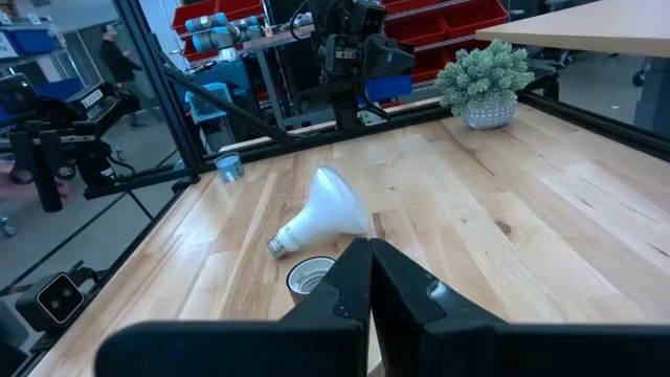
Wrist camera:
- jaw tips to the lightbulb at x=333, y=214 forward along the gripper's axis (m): 0.25
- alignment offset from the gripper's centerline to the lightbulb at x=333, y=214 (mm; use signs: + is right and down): (-16, 101)
